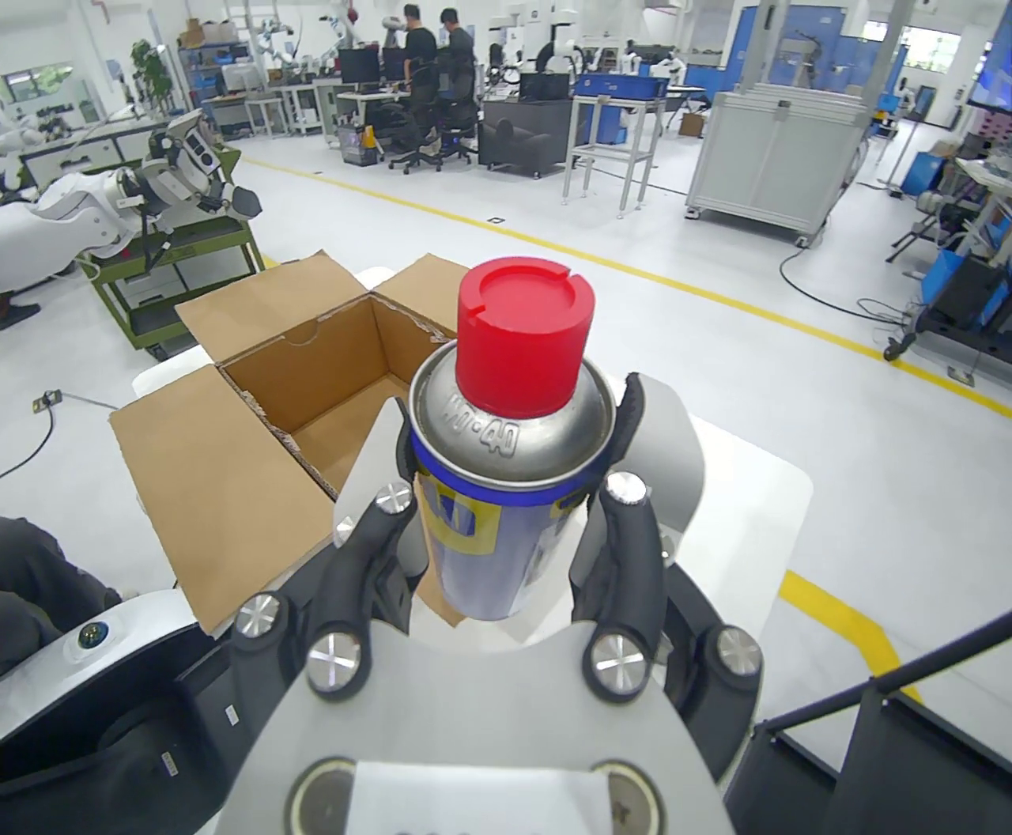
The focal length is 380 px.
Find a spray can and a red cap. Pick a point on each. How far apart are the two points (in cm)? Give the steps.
Spray can: pixel (511, 413), depth ≈ 9.2 cm
Red cap: pixel (525, 314), depth ≈ 8.4 cm
Offset across the image ≈ 2.2 cm
Depth offset = 9.2 - 8.4 = 0.8 cm
Total distance = √(offset across the image² + depth offset²) = √(2.2² + 0.8²) = 2.3 cm
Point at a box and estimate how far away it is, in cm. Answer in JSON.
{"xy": [240, 456], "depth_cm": 34.2}
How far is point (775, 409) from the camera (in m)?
1.461
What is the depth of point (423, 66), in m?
3.635
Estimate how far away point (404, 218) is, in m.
2.990
